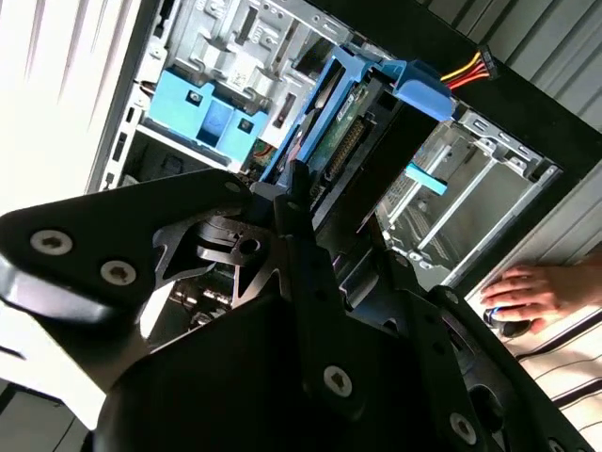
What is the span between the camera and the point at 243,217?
113 millimetres

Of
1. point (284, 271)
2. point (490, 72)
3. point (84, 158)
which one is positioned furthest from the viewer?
point (84, 158)

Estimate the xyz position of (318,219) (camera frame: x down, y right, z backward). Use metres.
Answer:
(-0.002, 0.007, -0.143)

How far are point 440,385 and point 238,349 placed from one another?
4.2 cm

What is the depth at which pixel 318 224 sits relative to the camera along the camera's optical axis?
14.4cm

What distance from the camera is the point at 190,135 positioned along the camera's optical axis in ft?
0.95

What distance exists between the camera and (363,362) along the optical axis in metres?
0.08

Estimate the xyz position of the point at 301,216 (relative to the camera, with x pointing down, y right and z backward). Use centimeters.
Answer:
(-0.3, 0.1, -12.1)

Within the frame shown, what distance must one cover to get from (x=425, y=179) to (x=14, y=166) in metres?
0.51

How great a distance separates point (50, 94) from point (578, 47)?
61.3cm

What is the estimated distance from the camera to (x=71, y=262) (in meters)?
0.07

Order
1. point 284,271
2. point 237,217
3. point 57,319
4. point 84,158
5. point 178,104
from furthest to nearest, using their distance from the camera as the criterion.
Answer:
point 84,158 > point 178,104 > point 237,217 > point 284,271 > point 57,319

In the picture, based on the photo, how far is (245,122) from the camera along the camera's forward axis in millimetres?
283

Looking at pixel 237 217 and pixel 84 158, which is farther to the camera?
pixel 84 158

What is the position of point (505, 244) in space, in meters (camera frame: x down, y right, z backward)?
(0.018, 0.187, -0.336)

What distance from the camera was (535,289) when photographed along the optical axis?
1.739 feet

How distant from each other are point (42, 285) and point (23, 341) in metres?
0.01

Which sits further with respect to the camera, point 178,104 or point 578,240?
point 578,240

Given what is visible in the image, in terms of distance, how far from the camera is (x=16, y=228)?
66 mm

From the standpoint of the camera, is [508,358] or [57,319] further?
[508,358]

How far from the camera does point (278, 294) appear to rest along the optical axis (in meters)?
0.09

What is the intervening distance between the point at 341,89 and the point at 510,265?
518mm

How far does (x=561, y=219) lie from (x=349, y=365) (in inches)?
22.94
